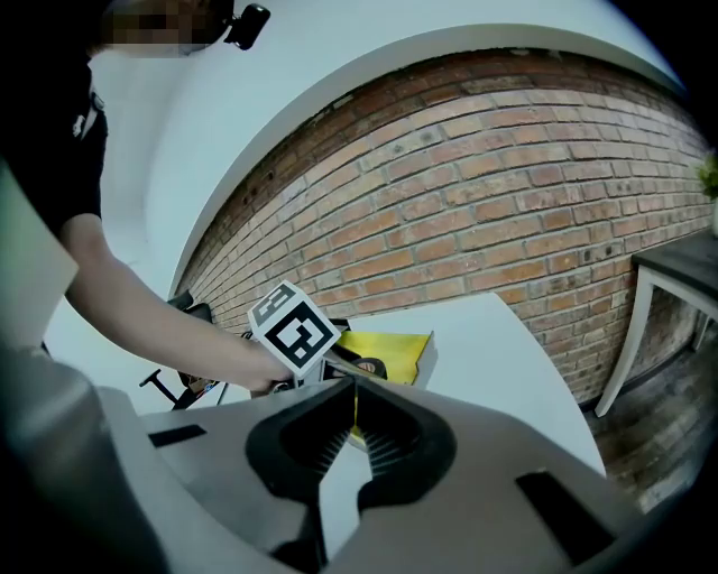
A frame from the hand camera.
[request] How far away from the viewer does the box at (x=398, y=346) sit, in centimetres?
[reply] around 30.5 centimetres
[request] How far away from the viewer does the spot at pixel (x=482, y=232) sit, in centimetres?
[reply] around 36.1 centimetres
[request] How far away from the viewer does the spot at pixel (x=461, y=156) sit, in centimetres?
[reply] around 31.8 centimetres
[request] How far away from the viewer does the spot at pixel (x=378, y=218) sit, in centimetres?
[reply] around 45.3 centimetres
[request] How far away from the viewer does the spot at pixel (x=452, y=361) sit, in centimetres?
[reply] around 24.5 centimetres
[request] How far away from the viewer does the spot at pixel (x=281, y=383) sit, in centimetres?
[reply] around 17.4 centimetres
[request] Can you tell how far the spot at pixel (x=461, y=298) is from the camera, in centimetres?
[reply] around 43.2 centimetres
